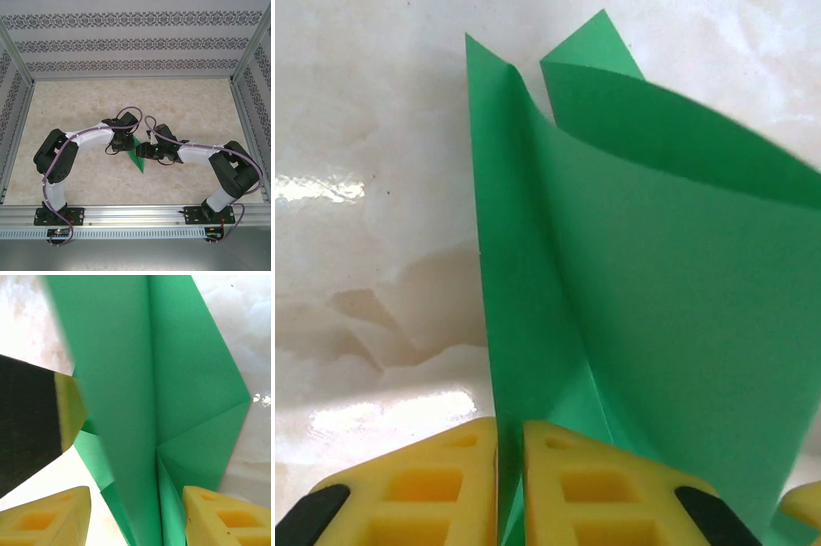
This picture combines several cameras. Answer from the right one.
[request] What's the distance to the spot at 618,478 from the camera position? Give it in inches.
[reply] around 2.8 inches
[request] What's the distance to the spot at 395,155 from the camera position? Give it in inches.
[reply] around 3.6 inches
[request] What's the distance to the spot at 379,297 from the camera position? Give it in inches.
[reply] around 3.9 inches
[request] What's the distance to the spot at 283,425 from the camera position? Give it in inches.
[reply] around 3.9 inches
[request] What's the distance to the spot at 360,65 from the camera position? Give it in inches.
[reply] around 3.4 inches
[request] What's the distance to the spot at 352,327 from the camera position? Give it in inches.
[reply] around 3.9 inches
